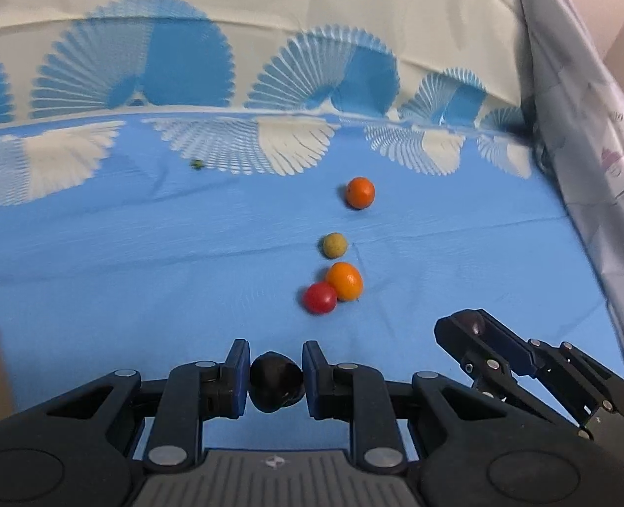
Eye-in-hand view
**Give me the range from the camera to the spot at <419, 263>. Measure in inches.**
17.2 in

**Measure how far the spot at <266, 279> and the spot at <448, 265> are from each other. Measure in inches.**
9.6 in

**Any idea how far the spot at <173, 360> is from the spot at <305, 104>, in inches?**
16.8 in

